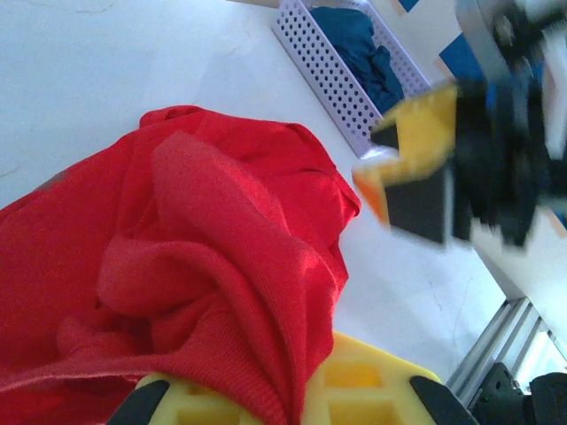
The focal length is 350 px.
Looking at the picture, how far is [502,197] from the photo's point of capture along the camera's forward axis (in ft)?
0.56

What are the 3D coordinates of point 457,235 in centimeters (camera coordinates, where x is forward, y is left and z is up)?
(20.1, -10.1, -1.4)

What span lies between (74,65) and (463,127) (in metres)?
0.41

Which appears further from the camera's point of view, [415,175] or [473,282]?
[473,282]

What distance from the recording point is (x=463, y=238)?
0.20 m

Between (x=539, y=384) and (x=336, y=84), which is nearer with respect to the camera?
(x=539, y=384)

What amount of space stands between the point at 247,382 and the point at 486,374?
576 mm

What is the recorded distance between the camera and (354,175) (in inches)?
8.62

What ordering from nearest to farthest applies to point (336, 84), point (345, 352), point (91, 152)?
point (345, 352)
point (91, 152)
point (336, 84)

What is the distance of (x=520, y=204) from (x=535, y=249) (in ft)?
1.98

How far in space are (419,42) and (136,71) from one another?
0.56 metres

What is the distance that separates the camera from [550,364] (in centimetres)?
61.1

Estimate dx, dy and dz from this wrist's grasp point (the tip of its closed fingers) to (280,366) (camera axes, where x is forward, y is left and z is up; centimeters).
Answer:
(-2.5, 0.2, 0.4)

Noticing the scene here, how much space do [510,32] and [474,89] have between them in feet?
0.23

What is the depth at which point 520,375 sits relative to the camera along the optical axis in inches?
21.77

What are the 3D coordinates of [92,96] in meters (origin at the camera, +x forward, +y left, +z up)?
(0.386, 0.214, 0.129)

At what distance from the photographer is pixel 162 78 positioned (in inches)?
17.75

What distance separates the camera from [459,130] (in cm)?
21.7

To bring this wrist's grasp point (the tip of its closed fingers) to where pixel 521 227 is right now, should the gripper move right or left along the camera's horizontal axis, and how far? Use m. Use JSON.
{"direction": "right", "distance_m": 0.117}

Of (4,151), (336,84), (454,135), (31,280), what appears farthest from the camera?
(336,84)

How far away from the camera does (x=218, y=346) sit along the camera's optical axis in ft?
0.25

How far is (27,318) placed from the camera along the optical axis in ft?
0.82

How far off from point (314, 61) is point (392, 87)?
196 mm

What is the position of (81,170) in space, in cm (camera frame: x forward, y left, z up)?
(31.1, 18.3, 3.7)

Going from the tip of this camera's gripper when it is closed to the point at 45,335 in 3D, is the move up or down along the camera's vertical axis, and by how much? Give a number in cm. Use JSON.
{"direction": "down", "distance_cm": 5.4}

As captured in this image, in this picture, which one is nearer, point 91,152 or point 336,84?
point 91,152

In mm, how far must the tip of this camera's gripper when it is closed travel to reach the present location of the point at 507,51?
148
